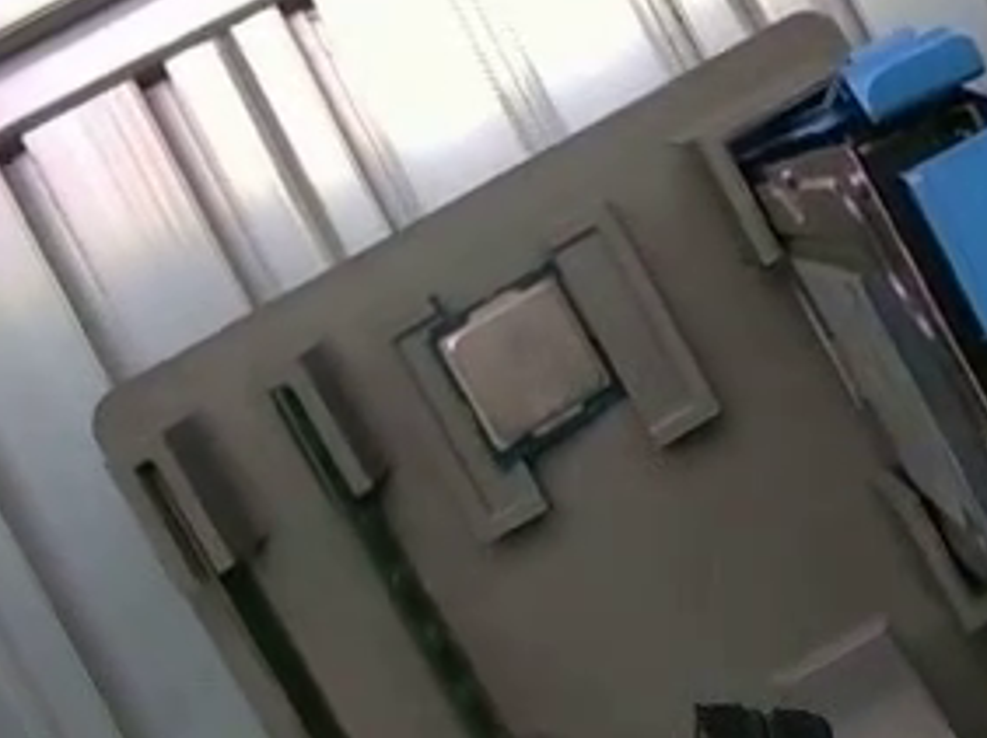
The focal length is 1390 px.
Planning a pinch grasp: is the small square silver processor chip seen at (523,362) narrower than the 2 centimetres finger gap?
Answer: Nope.
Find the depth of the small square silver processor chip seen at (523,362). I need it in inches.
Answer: 13.1 inches from the camera.
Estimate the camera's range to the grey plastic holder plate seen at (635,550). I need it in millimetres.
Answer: I'd say 341 millimetres.
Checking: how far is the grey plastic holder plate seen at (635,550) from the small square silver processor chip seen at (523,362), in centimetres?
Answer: I'd say 5.5 centimetres.
